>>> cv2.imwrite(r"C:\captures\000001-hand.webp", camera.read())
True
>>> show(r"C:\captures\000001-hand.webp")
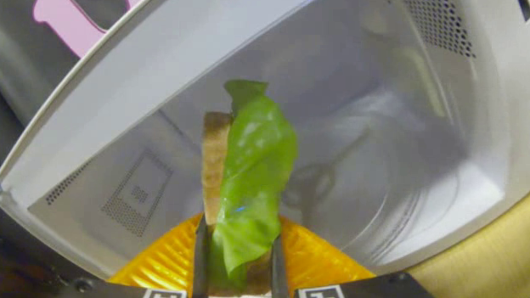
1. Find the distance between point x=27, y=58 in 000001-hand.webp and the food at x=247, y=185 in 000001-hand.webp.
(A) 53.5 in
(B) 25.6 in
B
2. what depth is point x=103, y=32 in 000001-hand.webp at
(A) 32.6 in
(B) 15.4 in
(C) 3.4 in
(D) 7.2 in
B
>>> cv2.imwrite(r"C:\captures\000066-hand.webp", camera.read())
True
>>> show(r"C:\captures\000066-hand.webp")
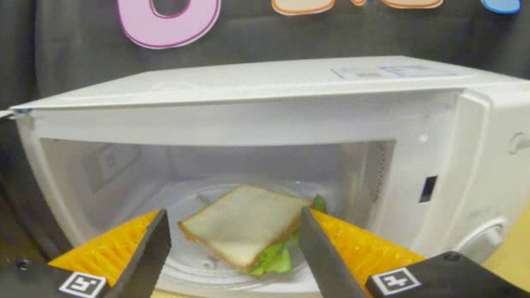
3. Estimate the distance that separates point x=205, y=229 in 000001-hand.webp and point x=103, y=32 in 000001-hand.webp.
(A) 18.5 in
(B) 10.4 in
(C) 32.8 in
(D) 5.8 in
A
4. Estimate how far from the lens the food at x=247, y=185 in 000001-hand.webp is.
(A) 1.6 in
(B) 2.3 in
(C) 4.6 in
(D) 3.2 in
C
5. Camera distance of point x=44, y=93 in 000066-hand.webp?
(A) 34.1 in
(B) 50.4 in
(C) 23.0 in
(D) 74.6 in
C
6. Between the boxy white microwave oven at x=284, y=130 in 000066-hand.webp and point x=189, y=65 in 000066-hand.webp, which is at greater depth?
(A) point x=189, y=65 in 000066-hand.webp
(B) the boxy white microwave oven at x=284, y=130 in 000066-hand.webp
A
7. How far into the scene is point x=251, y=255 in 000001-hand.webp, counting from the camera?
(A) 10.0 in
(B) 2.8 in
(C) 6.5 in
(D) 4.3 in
D
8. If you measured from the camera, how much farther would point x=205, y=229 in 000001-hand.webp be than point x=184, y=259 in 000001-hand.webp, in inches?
0.8 in
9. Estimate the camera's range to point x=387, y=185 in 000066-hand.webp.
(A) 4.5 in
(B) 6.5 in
B
